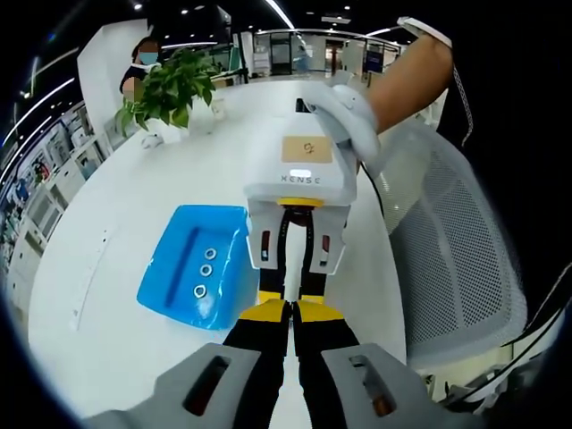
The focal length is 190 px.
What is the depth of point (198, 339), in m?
0.180
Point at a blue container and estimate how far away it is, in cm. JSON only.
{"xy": [203, 239], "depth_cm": 28.1}
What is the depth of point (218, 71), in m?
0.490
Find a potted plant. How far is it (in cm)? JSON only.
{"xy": [177, 84], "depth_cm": 36.0}
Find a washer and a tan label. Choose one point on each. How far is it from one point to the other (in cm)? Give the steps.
Washer: at (199, 290), depth ~ 22.3 cm
Tan label: at (313, 149), depth ~ 9.1 cm
Difference in the image plane ~ 19.2 cm
Depth difference = 22.3 - 9.1 = 13.2 cm
Distance = sqrt(difference in the image plane**2 + depth difference**2) = sqrt(19.2**2 + 13.2**2) = 23.3 cm
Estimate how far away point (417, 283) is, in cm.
22.3
